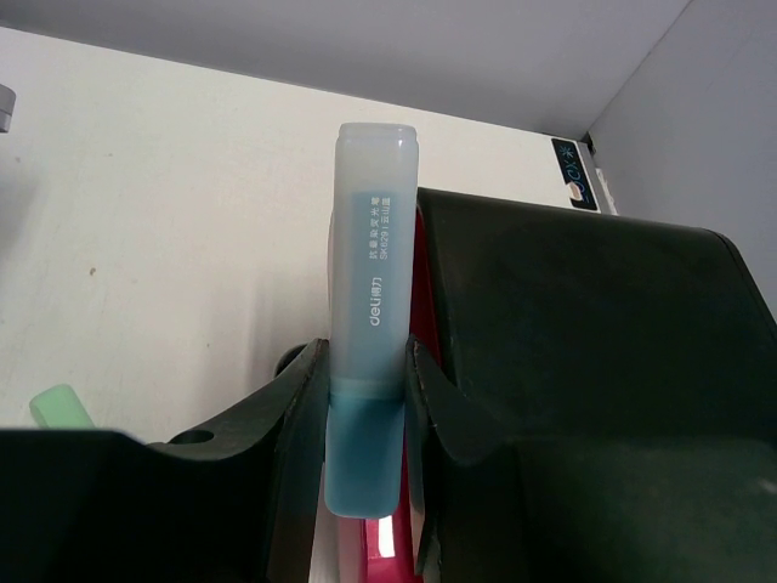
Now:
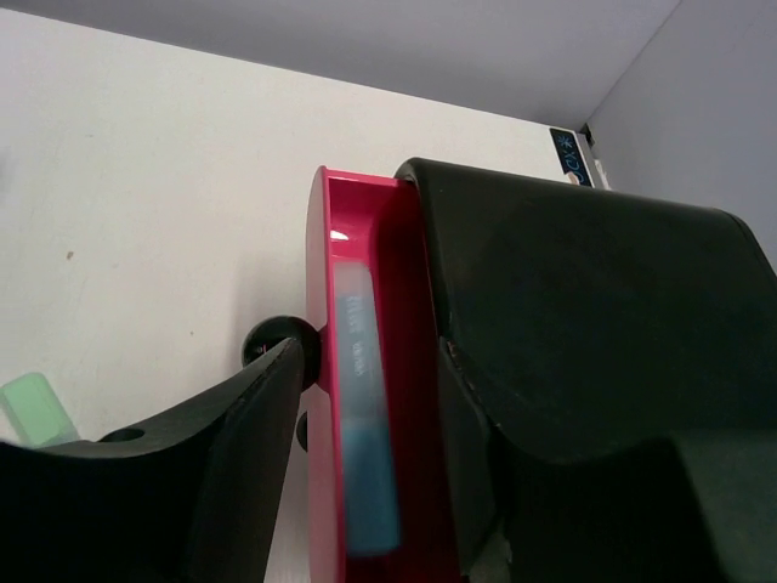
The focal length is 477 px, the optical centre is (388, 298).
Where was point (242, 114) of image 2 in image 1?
[253, 131]
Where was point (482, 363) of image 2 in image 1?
[481, 384]
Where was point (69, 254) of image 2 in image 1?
[92, 270]
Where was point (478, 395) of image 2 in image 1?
on the gripper
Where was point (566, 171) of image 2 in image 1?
[567, 182]
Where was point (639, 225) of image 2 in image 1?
[631, 248]
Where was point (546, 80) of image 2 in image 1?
[549, 92]
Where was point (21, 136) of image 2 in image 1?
[45, 157]
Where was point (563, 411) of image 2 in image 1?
[556, 428]
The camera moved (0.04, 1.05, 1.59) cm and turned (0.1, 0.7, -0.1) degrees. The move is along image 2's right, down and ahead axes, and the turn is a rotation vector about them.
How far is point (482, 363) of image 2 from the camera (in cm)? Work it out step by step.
Match in image 1: (481, 384)
Lens distortion: small
Corrected for the turn = (481, 384) rotated by (-0.1, -0.7, 0.1) degrees = (475, 385)
Shift in y = 385 - 363 = 22 px
Pixels from centre = 385 - 298 = 87 px
Depth = (focal length * move down - pixels from centre * move ahead) / shift = (477 * 1.05 - 87 * 1.59) / 22 = (500.85 - 138.33) / 22 = 362.52 / 22 = 16.5 cm
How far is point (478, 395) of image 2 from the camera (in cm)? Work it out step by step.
Match in image 1: it moves with the camera, so can't triangulate
Estimated depth ~ 9.9 cm
